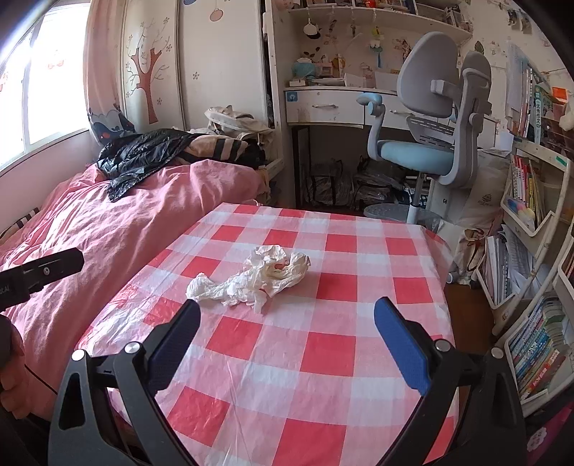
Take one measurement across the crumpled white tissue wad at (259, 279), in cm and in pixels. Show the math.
Real size ≈ 15.1 cm
Edges: (213, 301), (308, 256)
Size in pixels = √((308 − 213)² + (301 − 256)²) = 105 px
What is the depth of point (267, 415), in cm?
16.0
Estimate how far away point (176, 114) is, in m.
1.13
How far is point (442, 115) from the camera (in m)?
0.47
